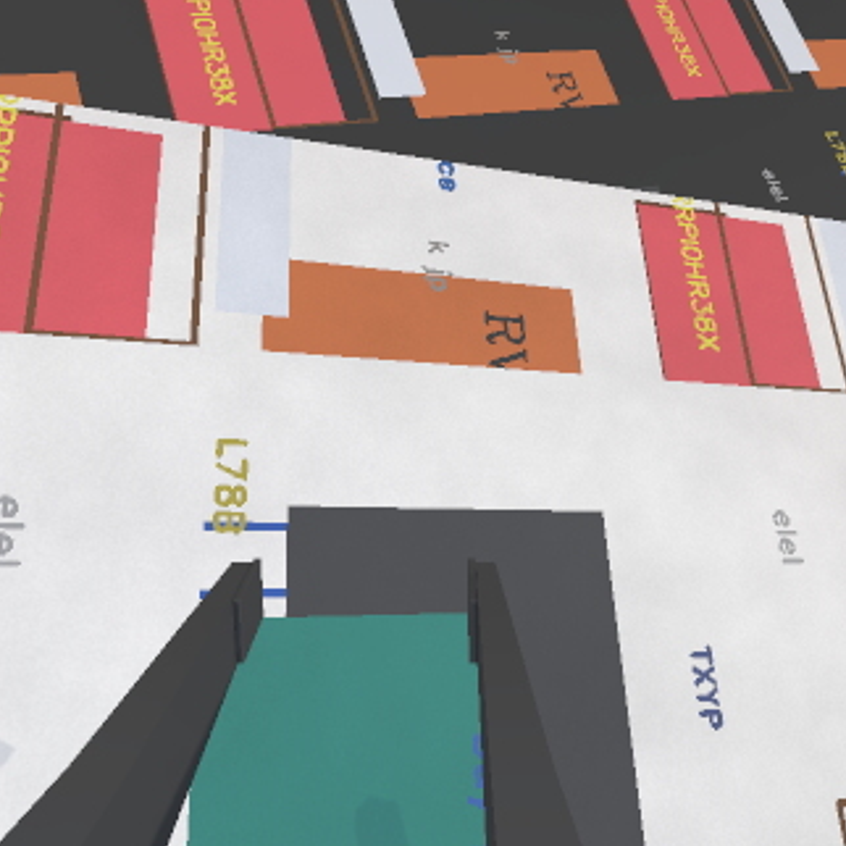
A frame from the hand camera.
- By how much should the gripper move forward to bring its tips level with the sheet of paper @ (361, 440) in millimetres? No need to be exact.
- Around 59 mm
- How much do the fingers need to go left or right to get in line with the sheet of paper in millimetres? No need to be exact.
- Left 6 mm
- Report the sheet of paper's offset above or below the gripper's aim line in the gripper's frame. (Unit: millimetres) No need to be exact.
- Up 8 mm
